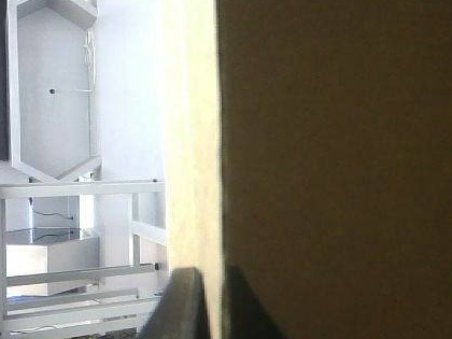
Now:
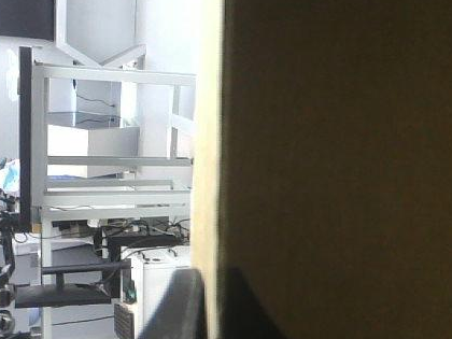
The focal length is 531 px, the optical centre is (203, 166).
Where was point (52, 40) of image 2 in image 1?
[7, 160]
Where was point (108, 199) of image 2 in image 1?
[71, 316]
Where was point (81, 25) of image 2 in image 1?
[35, 143]
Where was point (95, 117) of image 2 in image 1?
[53, 232]
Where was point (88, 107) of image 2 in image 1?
[46, 222]
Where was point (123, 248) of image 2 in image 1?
out of view
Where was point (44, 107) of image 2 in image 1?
[1, 227]
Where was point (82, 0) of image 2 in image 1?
[35, 120]
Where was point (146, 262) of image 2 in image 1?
out of view
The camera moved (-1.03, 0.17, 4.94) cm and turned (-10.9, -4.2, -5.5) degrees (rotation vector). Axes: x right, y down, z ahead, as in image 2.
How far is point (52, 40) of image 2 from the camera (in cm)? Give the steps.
Same point in image 1: (7, 160)
Lens distortion: small
Corrected for the turn = (7, 160) rotated by (10.9, 4.2, 5.5) degrees = (52, 42)
Disparity in y = 42 - 40 = 2 px, too small to triangulate
Depth by eye: about 465.5 cm
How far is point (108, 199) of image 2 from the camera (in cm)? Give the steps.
Same point in image 1: (71, 316)
Lens distortion: small
Corrected for the turn = (71, 316) rotated by (10.9, 4.2, 5.5) degrees = (107, 199)
Disparity in x = 107 - 108 = -1 px, too small to triangulate
Depth by eye: about 258.5 cm
